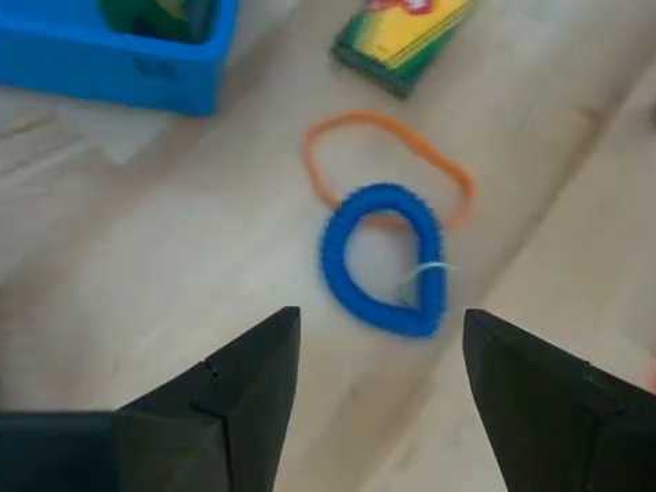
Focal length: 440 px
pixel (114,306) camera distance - 15.9 centimeters
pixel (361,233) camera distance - 17.2 centimeters
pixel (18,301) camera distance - 15.7 centimeters
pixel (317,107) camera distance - 18.2 centimeters
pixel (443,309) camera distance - 16.1 centimeters
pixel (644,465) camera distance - 4.9 centimeters
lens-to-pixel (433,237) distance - 15.8 centimeters
